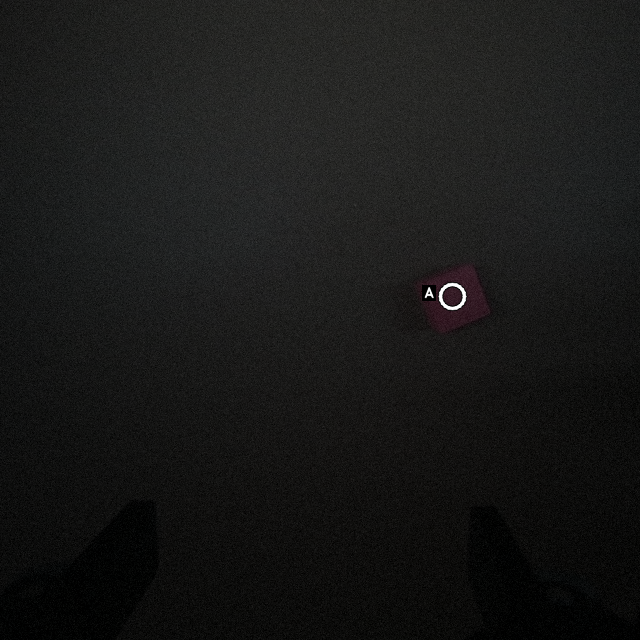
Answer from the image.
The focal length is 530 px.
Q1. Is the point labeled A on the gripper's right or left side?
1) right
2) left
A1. 1

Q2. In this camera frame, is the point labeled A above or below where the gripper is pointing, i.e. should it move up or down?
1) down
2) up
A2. 2

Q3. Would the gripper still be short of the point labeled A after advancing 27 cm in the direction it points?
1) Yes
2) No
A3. 1

